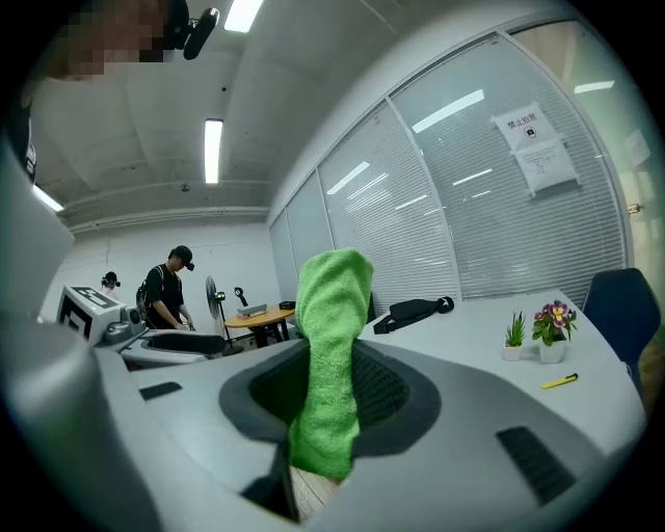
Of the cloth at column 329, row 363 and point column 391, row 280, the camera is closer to the cloth at column 329, row 363.
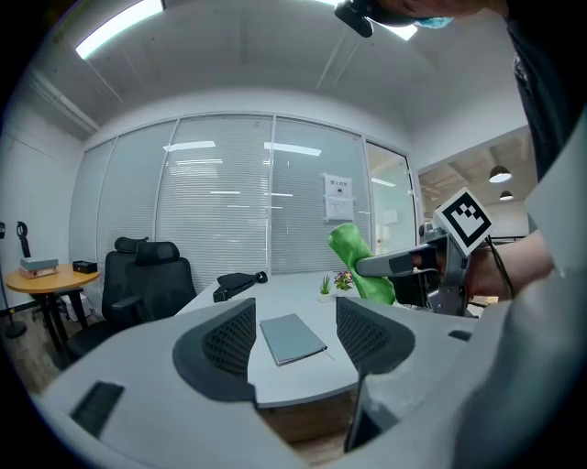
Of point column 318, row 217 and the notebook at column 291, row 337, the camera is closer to the notebook at column 291, row 337.
